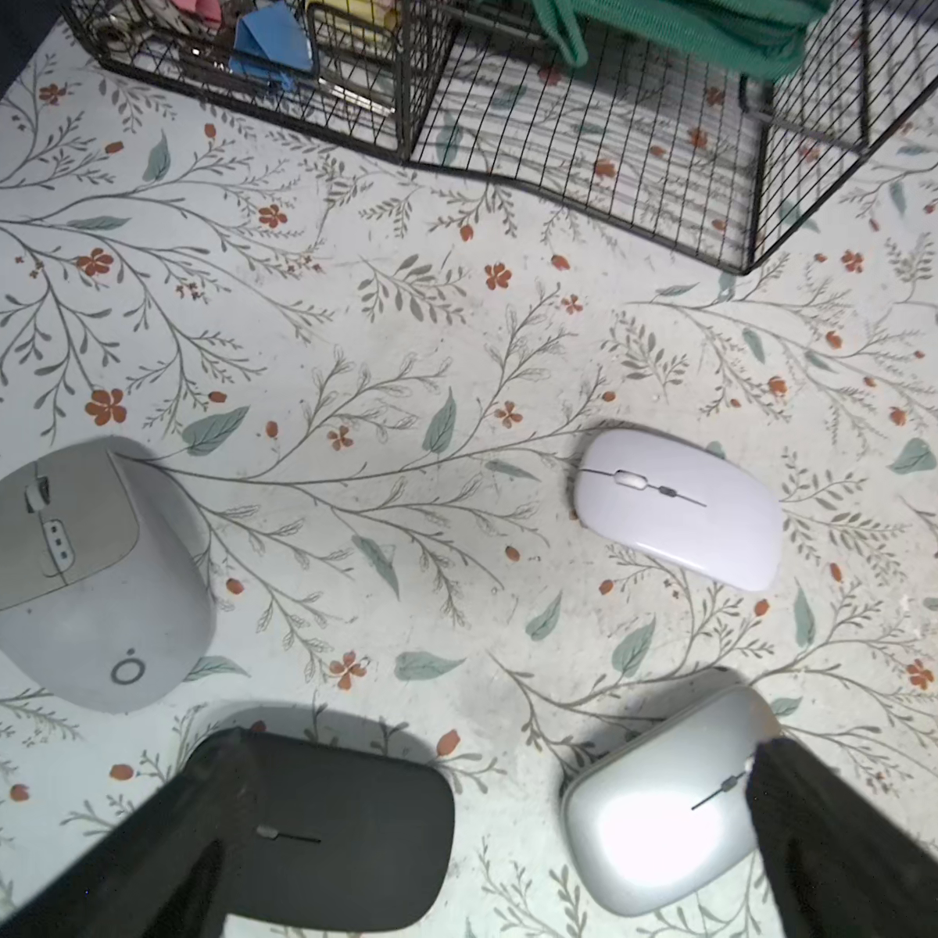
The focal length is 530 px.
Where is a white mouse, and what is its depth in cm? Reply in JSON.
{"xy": [87, 591], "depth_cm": 19.8}
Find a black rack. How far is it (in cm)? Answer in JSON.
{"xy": [702, 158], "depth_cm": 34.6}
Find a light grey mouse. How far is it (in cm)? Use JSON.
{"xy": [655, 812], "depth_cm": 21.7}
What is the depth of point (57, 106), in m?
0.291
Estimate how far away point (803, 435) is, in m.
0.302
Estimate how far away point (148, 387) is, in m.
0.257
